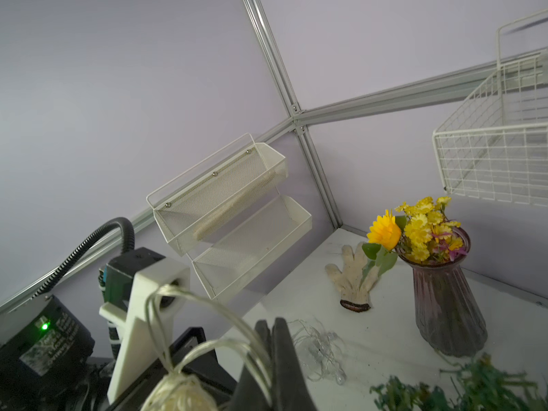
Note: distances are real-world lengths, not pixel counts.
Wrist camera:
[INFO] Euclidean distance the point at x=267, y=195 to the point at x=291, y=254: 0.232 meters.
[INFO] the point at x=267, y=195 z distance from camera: 0.720 meters.
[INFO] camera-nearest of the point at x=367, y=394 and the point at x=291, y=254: The point at x=367, y=394.
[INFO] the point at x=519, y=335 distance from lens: 0.402 meters.
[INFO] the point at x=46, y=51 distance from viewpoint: 0.449 meters.
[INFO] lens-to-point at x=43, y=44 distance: 0.445 meters.
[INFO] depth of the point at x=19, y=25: 0.426 meters.
